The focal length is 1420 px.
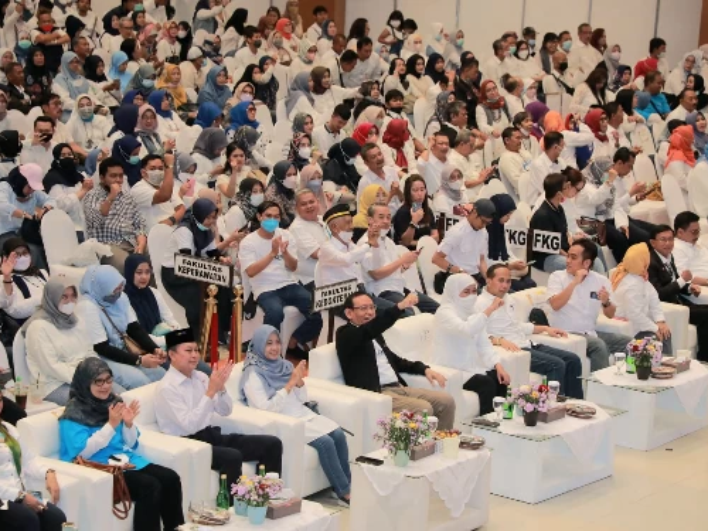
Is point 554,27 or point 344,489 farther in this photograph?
point 554,27

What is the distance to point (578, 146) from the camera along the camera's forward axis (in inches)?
543

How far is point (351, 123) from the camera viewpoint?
46.8 feet

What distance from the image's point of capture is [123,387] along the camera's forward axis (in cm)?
798

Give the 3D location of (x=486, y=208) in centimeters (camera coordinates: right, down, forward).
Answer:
(97, -41, 1039)

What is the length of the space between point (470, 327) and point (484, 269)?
1891 millimetres

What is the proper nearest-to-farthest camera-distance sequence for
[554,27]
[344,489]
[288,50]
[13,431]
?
1. [13,431]
2. [344,489]
3. [288,50]
4. [554,27]

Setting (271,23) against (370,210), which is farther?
(271,23)

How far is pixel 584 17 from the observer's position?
2003cm

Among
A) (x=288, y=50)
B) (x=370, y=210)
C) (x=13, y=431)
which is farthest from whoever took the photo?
(x=288, y=50)

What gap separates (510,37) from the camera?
708 inches

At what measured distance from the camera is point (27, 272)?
901 cm

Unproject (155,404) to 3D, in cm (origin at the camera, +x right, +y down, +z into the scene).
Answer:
(-102, 71, 731)

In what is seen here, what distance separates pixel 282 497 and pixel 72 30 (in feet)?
32.9

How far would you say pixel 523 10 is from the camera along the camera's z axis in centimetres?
2028

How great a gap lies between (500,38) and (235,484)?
42.3 ft

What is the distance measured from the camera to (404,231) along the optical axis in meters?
11.1

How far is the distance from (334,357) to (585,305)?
233 centimetres

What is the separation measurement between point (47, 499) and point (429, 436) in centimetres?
200

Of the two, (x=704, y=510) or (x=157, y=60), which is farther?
(x=157, y=60)

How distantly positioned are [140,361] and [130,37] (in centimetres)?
784

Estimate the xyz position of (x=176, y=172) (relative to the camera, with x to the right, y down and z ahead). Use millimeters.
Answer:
(-1400, -736, 11239)

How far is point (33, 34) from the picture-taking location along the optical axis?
1450cm
